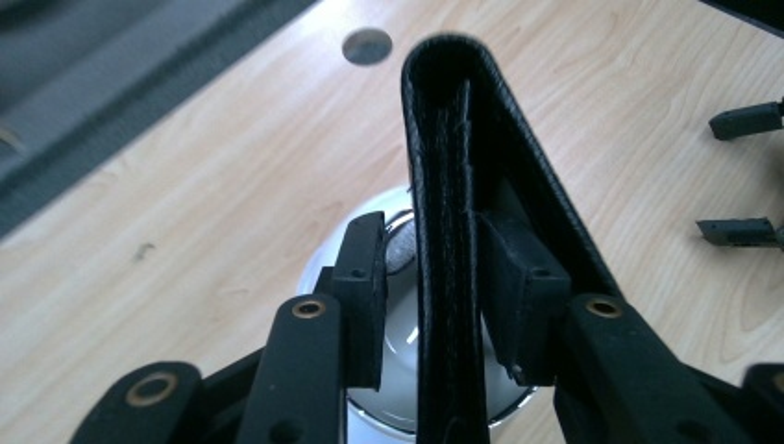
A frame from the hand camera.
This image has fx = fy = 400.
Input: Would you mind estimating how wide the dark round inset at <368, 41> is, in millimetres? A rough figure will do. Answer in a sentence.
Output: The span of the dark round inset at <368, 41> from edge to edge is 47 millimeters.
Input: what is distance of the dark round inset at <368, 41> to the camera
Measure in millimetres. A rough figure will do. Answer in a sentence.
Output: In camera coordinates, the dark round inset at <368, 41> has a depth of 390 millimeters.
